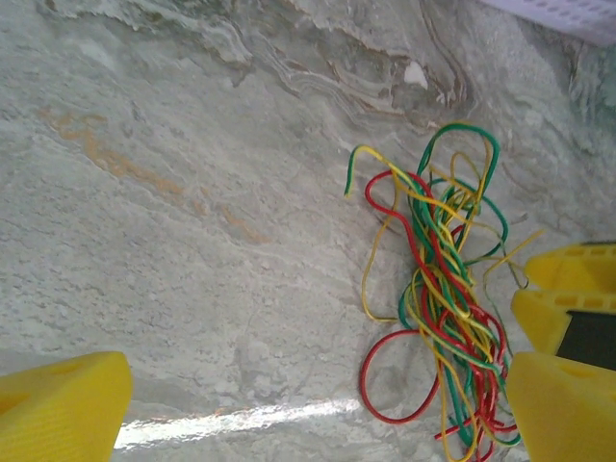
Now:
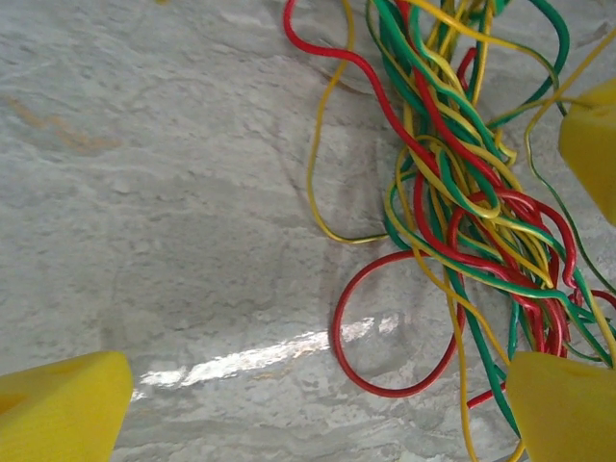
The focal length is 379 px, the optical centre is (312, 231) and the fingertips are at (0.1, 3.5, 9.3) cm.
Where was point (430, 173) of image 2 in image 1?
[432, 286]
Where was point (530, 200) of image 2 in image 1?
[482, 311]
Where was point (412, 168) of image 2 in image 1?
[420, 281]
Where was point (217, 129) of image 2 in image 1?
[320, 240]
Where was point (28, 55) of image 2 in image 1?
[238, 186]
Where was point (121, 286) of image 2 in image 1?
[252, 323]
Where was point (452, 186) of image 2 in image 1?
[447, 296]
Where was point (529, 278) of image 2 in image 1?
[479, 355]
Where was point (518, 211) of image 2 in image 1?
[476, 316]
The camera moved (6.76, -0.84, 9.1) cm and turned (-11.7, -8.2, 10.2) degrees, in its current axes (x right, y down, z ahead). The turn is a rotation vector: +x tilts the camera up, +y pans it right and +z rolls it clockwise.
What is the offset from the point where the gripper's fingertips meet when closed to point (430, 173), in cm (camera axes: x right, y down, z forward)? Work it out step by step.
Same point in image 1: (432, 286)
Lens distortion: small
With the camera's turn undone = (432, 286) rotated by (11.7, 8.2, -10.2) degrees = (496, 181)
Shift in x = 496 - 430 = 66 px
Pixels from centre = 496 - 312 = 184 px
Depth = (focal length * move right - pixels from centre * move ahead) / shift = (379 * 6.76 - 184 * 9.1) / 66 = (2562.04 - 1674.4) / 66 = 887.64 / 66 = 13.4 cm
Right of the camera = (x - centre x) * depth / focal length = (430 - 312) * 13.4 / 379 = 4.2 cm
Down from the camera = (y - centre y) * depth / focal length = (173 - 231) * 13.4 / 379 = -2.1 cm
Offset = (right, down, depth) - fingertips = (4.2, -2.1, 13.4) - (0.1, 3.5, 9.3) = (4.1, -5.6, 4.1) cm
Between the fingers? no
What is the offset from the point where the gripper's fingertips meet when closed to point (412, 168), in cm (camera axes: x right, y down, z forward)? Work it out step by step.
Same point in image 1: (420, 281)
Lens distortion: small
With the camera's turn undone = (420, 281) rotated by (11.7, 8.2, -10.2) degrees = (482, 178)
Shift in x = 482 - 412 = 70 px
Pixels from centre = 482 - 312 = 170 px
Depth = (focal length * move right - pixels from centre * move ahead) / shift = (379 * 6.76 - 170 * 9.1) / 70 = (2562.04 - 1547) / 70 = 1015.04 / 70 = 14.5 cm
Right of the camera = (x - centre x) * depth / focal length = (412 - 312) * 14.5 / 379 = 3.8 cm
Down from the camera = (y - centre y) * depth / focal length = (168 - 231) * 14.5 / 379 = -2.4 cm
Offset = (right, down, depth) - fingertips = (3.8, -2.4, 14.5) - (0.1, 3.5, 9.3) = (3.7, -5.9, 5.2) cm
Between the fingers? no
